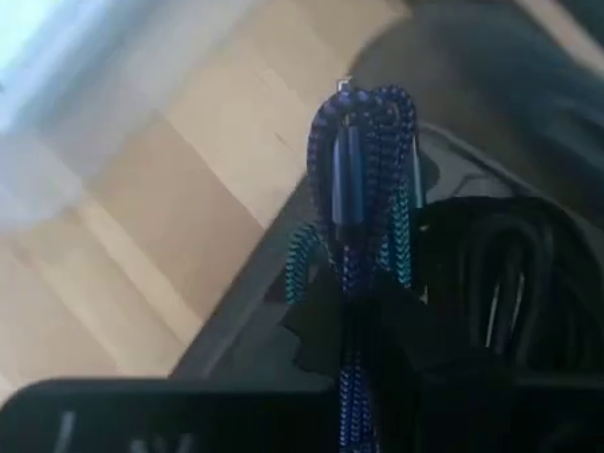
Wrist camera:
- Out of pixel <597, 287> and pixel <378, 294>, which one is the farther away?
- pixel <597, 287>
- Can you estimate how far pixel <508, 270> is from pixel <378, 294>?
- 0.070 metres
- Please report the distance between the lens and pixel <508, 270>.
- 0.139 metres
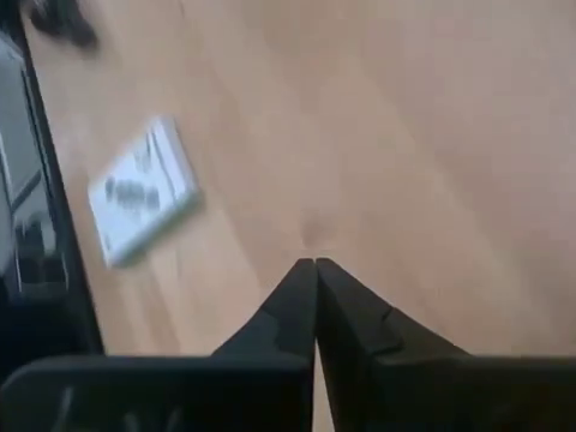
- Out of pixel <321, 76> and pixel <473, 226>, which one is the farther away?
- pixel <321, 76>
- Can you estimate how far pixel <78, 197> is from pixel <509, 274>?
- 0.400 metres
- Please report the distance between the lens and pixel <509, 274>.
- 0.196 metres
